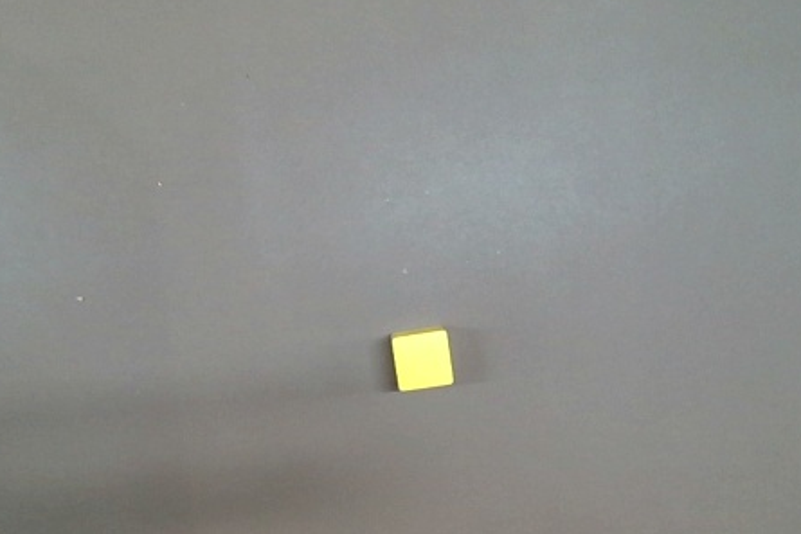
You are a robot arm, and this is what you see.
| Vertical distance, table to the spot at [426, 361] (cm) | 3.5 |
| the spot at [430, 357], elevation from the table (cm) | 3.5 |
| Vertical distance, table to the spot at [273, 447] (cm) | 0.0 |
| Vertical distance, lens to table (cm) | 66.8 |
